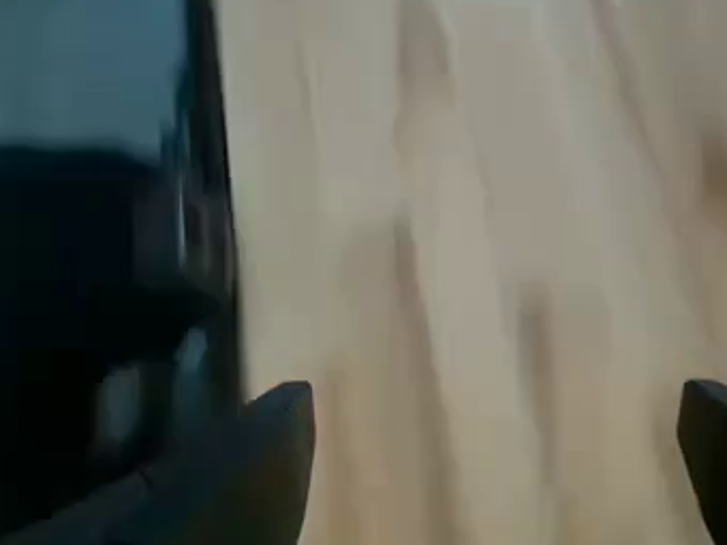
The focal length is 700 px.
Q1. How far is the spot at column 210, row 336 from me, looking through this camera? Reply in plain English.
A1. The camera is 36.2 cm from the spot at column 210, row 336.

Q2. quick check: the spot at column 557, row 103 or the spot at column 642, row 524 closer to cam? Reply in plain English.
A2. The nearer one is the spot at column 642, row 524.

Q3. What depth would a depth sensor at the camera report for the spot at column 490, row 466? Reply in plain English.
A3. 30.6 cm or so.

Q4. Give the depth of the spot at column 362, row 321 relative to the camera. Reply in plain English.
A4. The depth is 34.7 cm.

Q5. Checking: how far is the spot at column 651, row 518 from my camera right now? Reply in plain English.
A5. About 28.1 cm.

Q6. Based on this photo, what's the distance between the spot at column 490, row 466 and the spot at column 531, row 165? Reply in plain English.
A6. approx 15.4 cm

